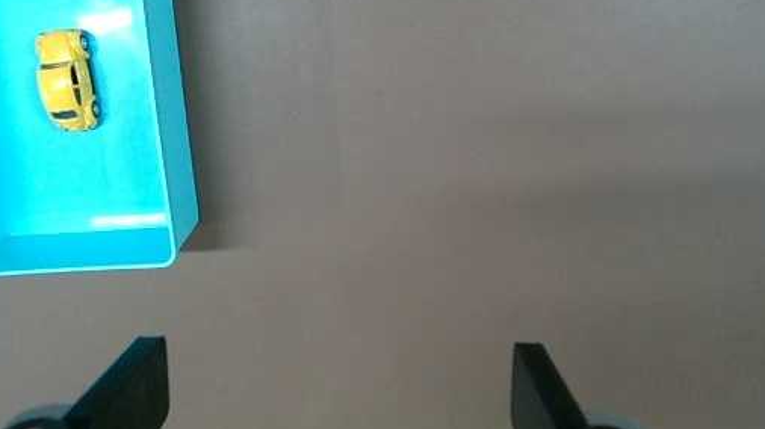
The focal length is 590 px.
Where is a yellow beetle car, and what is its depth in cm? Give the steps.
Pixel: (65, 83)
Edges: (58, 31), (75, 131)
Size in the image = √((75 - 58)² + (131 - 31)²) = 101 px
True size ≈ 10.1 cm
Distance from the camera = focal length · true size / size in the image = 590 · 10.1 / 101 = 59.0 cm
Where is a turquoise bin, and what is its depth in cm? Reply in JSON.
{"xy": [18, 194], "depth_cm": 63.8}
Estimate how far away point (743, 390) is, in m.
0.67
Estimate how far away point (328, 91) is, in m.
0.61
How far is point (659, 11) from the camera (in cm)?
59.5
